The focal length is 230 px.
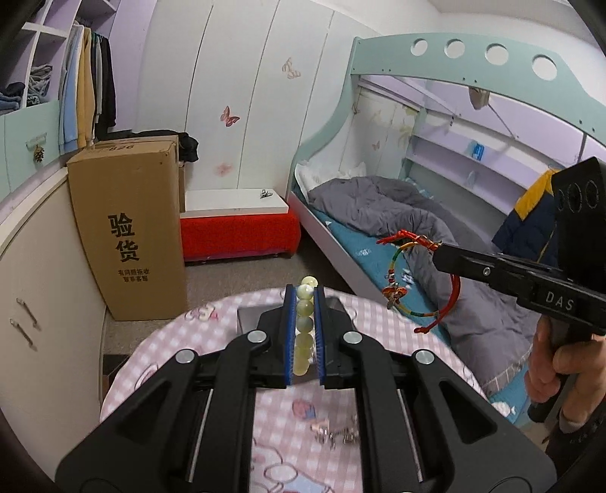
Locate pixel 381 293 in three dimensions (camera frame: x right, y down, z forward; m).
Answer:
(0.323, 0.248, 0.930)

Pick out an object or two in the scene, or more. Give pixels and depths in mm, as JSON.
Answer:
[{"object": "round desk", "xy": [383, 322], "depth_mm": 380}, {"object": "bed", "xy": [379, 212], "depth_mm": 1295}, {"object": "tall cardboard box", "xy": [129, 228], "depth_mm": 704}]

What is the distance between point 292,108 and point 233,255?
3.414 feet

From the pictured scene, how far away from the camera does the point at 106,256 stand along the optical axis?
2.299ft

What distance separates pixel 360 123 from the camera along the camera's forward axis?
1.674 metres

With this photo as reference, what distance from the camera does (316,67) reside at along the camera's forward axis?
4.255ft

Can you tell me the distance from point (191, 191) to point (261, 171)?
50.5 centimetres

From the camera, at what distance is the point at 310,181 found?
1553mm

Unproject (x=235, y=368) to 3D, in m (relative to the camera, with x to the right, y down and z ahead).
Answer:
(-0.022, 0.042, 0.062)

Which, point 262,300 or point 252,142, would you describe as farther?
point 252,142

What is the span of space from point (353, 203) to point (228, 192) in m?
0.808

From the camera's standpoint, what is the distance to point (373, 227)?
4.081 feet

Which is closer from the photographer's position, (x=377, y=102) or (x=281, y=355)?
(x=281, y=355)

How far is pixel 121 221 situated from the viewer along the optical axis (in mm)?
674

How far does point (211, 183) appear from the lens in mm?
1468

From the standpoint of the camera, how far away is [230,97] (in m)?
1.211

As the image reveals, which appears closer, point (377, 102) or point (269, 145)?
point (269, 145)

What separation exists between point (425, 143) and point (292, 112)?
1274 mm
